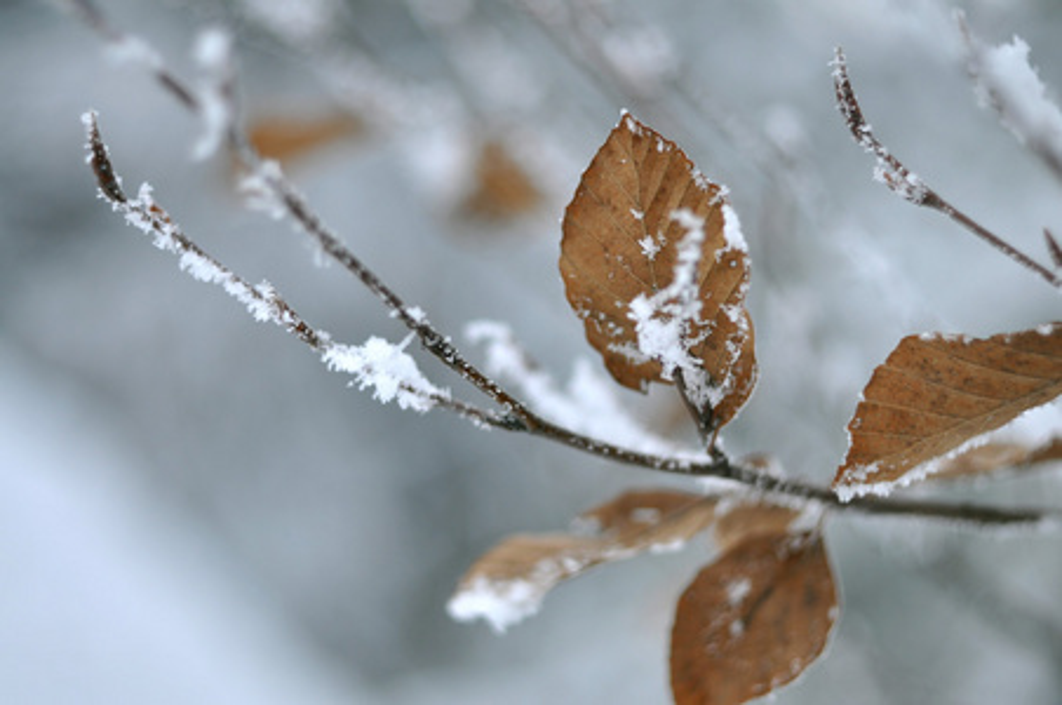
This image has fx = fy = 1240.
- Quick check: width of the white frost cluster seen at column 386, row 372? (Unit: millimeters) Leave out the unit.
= 12
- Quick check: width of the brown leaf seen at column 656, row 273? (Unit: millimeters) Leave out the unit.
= 29
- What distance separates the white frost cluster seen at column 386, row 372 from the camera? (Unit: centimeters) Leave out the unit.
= 19.7
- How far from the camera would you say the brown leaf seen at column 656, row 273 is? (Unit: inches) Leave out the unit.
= 7.9
